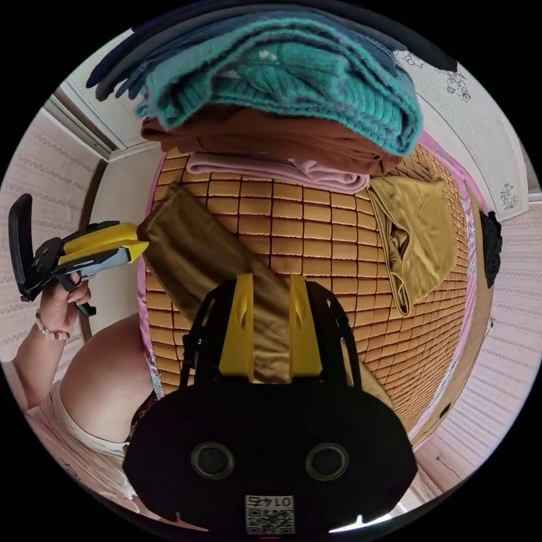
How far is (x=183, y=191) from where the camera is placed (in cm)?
20.5

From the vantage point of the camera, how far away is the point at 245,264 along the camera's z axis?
0.242 metres
